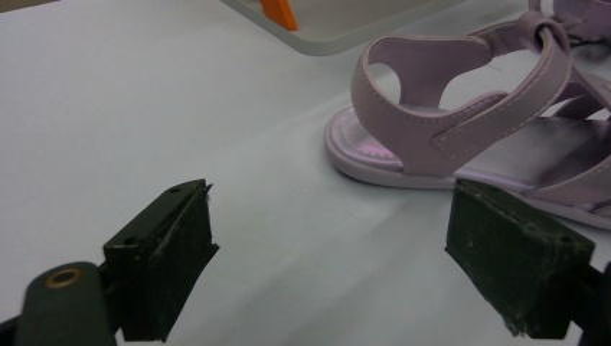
How far back from the lens is pixel [26, 131] in centimeters? Answer in a sentence.
In this image, the depth of pixel [26, 131] is roughly 19.1 cm.

distance camera pixel [81, 92]
I need it in centimeters. Answer in a sentence.
Seen from the camera, pixel [81, 92] lies at a depth of 21.7 cm.

Measure how far pixel [26, 131] and pixel [373, 293] are from each other. I need it in centimeters. Answer in a sentence.
The straight-line distance between pixel [26, 131] and pixel [373, 293] is 22.3 cm.

